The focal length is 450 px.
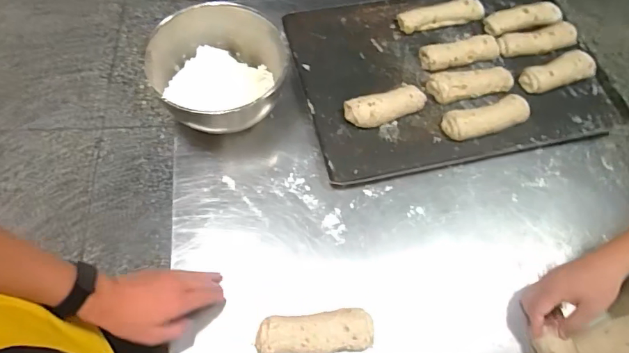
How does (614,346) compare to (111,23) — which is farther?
(111,23)

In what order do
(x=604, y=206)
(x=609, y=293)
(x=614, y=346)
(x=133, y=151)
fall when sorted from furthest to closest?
(x=133, y=151)
(x=604, y=206)
(x=614, y=346)
(x=609, y=293)

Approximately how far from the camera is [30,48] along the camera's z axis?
1.728 metres

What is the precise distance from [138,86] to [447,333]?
143.6cm

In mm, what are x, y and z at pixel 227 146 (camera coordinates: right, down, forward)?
(-148, -51, 760)

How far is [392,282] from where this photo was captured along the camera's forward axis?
2.204 ft

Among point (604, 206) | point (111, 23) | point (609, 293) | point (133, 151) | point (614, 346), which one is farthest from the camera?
point (111, 23)

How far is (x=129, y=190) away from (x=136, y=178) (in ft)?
0.151

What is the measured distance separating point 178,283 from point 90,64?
1457 mm

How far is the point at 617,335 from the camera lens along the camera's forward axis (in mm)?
663

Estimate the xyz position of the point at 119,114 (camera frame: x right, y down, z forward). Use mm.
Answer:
(-703, -224, 1613)

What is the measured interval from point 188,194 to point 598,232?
2.187 feet

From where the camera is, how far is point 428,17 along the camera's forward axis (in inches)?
35.35

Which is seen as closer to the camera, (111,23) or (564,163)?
(564,163)

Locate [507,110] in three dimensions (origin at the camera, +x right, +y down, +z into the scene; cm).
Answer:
(33.7, -11.6, 78.3)

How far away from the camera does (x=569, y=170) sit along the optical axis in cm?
78.5

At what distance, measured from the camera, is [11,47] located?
5.631ft

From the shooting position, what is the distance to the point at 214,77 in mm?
790

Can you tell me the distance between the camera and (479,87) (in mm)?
830

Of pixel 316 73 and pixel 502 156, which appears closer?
pixel 502 156

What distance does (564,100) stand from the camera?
860 millimetres

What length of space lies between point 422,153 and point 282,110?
0.835ft

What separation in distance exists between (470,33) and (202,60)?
0.531 metres
